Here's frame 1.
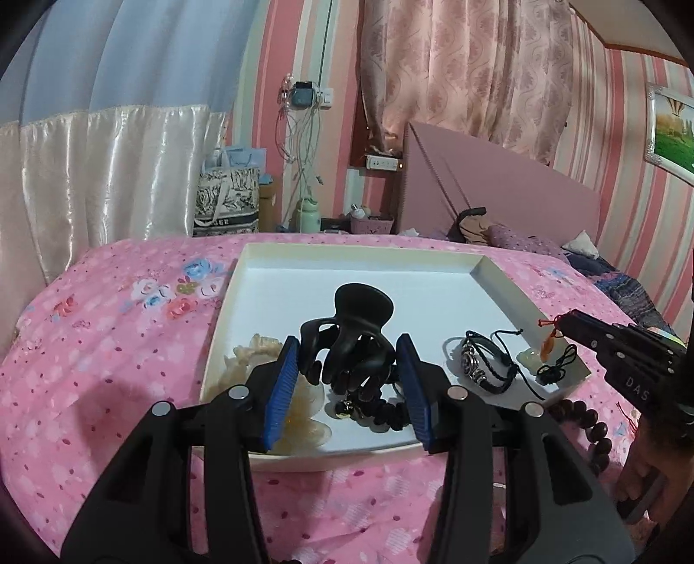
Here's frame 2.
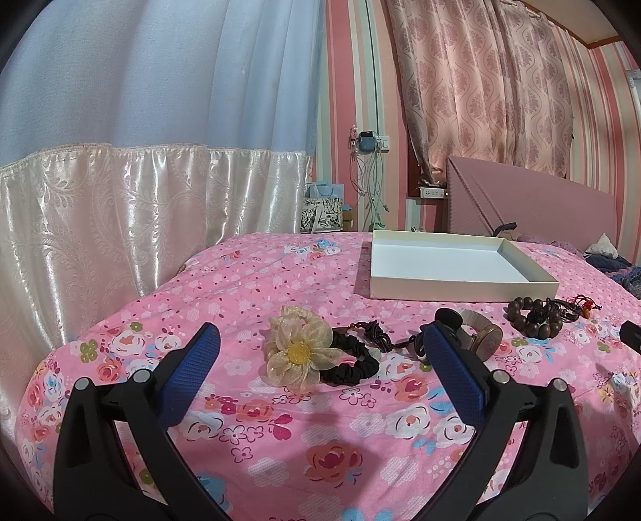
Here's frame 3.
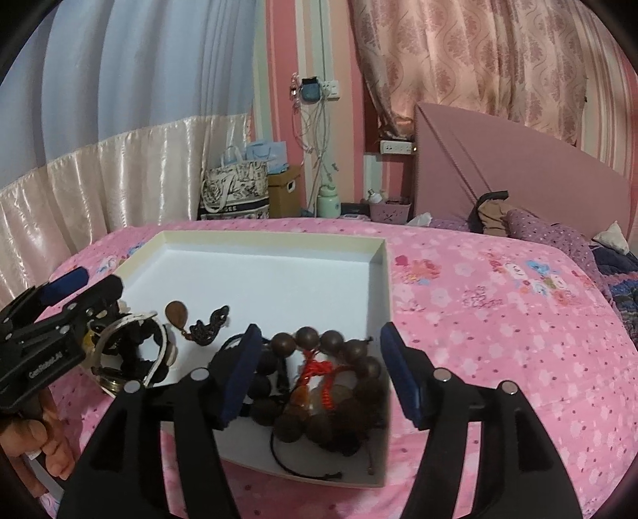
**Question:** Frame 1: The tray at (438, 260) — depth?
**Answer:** 34.8 centimeters

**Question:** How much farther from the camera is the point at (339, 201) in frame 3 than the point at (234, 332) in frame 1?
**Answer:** 94.2 centimeters

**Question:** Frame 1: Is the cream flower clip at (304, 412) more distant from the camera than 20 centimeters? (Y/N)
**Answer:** N

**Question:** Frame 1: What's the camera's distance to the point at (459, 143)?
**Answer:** 109.0 centimeters

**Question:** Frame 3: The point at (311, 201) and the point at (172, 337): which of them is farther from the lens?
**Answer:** The point at (311, 201)

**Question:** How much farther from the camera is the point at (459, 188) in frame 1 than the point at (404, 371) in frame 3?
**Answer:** 107.4 centimeters

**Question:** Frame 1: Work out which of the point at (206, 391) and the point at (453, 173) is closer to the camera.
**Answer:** The point at (206, 391)

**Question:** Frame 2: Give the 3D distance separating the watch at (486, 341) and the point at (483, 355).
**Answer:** 1.7 centimeters

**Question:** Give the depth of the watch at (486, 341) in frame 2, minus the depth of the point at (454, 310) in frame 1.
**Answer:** -9.7 centimeters

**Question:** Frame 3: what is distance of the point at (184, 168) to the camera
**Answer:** 61.1 centimeters

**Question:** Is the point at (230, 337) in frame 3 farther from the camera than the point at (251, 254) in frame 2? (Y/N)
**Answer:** N

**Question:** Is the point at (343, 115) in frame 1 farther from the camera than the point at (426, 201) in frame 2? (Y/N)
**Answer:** N

